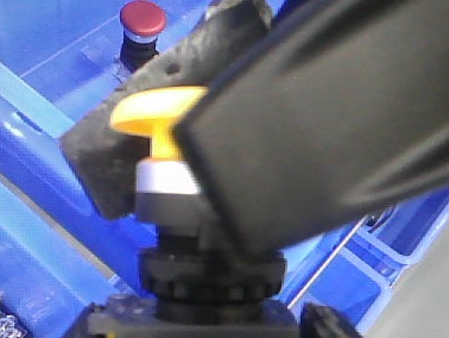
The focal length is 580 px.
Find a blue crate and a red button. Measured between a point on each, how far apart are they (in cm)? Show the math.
Blue crate: at (16, 35), depth ≈ 48.7 cm
Red button: at (141, 17), depth ≈ 48.0 cm
Offset in the image plane ≈ 10.6 cm
Depth offset = 48.7 - 48.0 = 0.7 cm
Total distance = √(offset in the image plane² + depth offset²) = √(10.6² + 0.7²) = 10.6 cm
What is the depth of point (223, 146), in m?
0.075
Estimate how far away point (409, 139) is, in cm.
7.7
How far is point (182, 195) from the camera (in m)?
0.104
